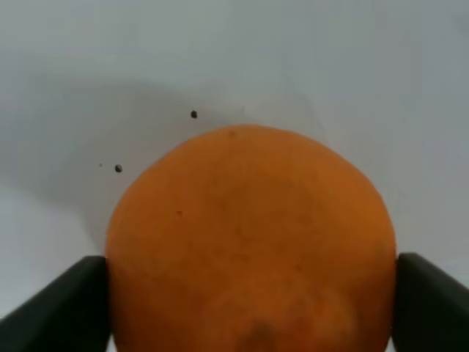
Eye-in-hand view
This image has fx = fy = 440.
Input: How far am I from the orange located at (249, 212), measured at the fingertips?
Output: 2.4 cm
